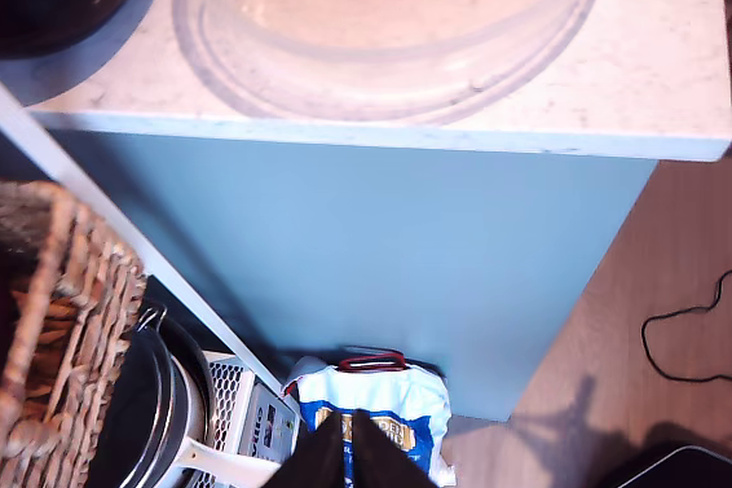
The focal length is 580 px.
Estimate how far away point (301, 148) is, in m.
0.385
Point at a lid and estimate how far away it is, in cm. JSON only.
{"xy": [331, 51], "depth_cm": 36.7}
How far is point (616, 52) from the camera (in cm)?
33.2
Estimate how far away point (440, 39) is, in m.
0.356
